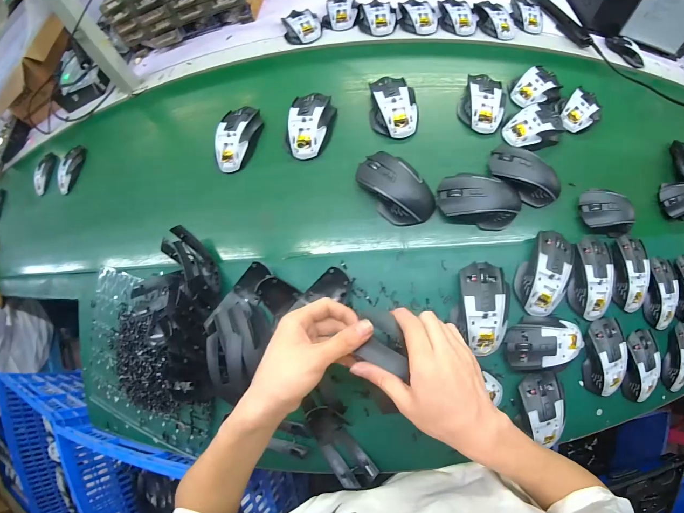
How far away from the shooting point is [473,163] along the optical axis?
1.454ft

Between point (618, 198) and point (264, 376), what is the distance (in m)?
0.528

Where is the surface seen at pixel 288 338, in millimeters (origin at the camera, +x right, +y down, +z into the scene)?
(-50, 73, 289)

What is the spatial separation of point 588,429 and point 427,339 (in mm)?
339

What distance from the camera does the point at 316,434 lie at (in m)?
0.385

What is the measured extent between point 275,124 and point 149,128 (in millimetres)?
331

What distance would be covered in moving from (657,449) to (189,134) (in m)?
1.674

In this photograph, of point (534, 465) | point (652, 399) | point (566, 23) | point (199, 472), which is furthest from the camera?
point (566, 23)

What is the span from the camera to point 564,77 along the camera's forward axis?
0.483 metres

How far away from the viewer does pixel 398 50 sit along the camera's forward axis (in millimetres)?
535

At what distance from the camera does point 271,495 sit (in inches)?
18.86

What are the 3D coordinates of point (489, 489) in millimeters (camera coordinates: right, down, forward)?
(142, 254, 265)

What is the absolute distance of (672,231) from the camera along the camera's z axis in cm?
36.4

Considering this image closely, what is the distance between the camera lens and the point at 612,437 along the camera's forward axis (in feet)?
2.535

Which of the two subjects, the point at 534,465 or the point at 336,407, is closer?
the point at 534,465

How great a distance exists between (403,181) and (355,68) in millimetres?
292

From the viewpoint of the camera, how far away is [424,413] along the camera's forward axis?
0.252 metres

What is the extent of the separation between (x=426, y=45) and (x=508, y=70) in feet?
0.535

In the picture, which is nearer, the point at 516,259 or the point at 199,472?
the point at 199,472

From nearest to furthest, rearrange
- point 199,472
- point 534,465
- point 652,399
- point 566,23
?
point 534,465 → point 199,472 → point 652,399 → point 566,23

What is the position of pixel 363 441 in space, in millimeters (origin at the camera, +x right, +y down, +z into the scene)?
(18, 238, 380)

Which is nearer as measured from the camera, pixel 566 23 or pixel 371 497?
pixel 371 497

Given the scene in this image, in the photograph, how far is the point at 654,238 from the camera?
1.212 feet
